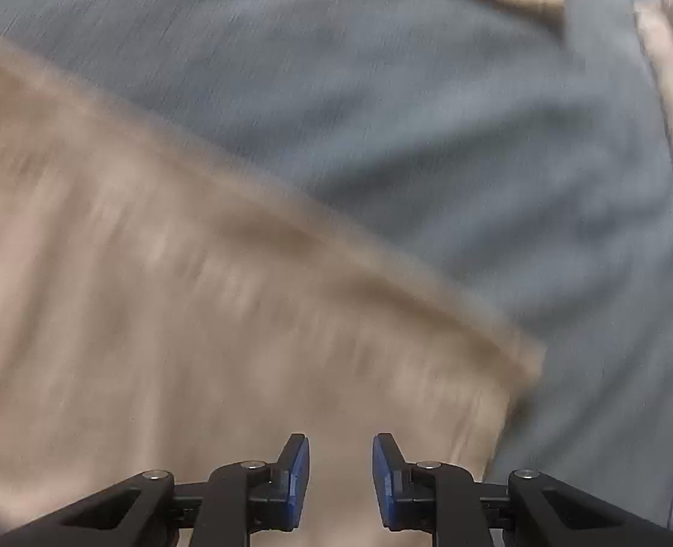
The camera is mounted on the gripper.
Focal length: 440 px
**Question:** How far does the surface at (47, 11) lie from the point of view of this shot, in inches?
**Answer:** 6.6 inches

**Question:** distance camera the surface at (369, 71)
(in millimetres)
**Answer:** 219 millimetres

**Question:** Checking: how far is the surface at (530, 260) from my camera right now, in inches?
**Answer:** 8.4 inches

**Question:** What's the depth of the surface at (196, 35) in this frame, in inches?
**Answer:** 7.8 inches

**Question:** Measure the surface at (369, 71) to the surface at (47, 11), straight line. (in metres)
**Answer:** 0.173 metres

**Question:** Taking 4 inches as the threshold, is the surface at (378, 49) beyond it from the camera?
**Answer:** Yes

